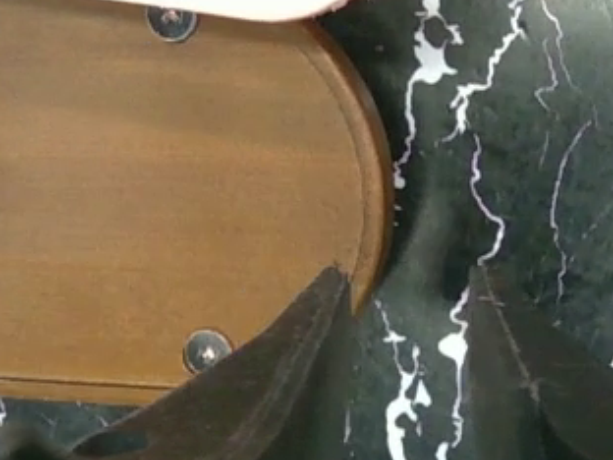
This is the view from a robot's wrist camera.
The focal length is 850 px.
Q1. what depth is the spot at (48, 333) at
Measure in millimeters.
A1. Close to 215 millimeters.

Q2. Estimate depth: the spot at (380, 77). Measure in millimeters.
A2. It's 201 millimeters away.

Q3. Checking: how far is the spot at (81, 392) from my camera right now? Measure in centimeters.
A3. 21.4 centimeters, roughly.

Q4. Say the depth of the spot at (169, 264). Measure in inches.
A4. The camera is 7.8 inches from the spot at (169, 264).

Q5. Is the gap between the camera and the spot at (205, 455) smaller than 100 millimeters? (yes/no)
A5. yes

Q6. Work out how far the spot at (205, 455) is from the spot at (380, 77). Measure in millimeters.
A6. Around 142 millimeters.

